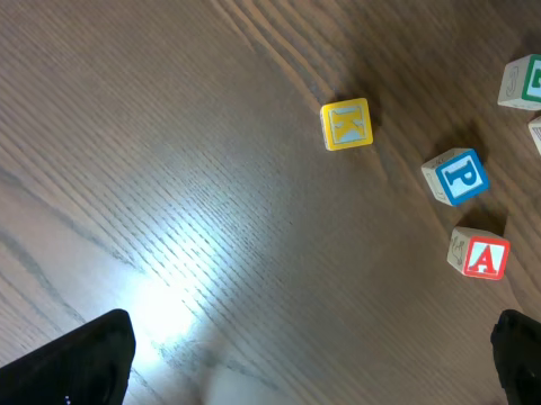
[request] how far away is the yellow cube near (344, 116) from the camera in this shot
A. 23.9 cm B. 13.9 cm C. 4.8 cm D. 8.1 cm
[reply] A.
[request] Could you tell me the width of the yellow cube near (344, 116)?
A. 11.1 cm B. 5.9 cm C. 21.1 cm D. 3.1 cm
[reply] D.
